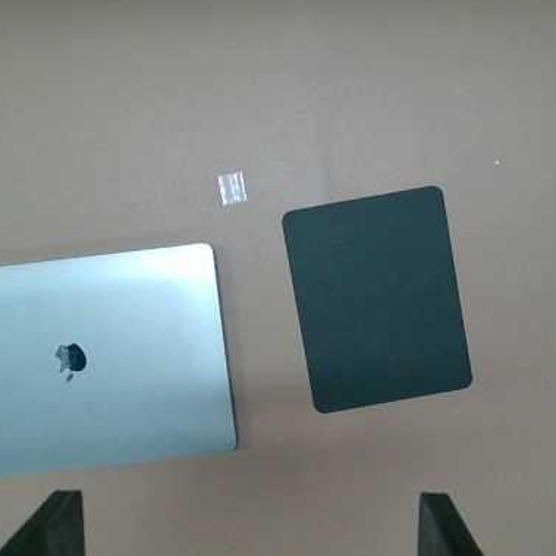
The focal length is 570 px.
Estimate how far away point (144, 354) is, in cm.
56.9
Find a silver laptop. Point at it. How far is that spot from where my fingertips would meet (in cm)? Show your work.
Where the fingertips would meet: pixel (252, 506), depth ≈ 16.4 cm
Silver laptop: pixel (79, 361), depth ≈ 56.9 cm
Forward = object depth - fingertip depth = 56.9 - 16.4 = 40.5 cm
Right of the fingertips ≈ -19.8 cm
Down from the fingertips ≈ 0.9 cm
Straight-line distance = sqrt(forward^2 + right^2 + down^2) = sqrt(40.5^2 + (-19.8)^2 + 0.9^2) = 45.1 cm
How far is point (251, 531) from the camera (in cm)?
58.9
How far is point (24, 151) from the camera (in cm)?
56.8
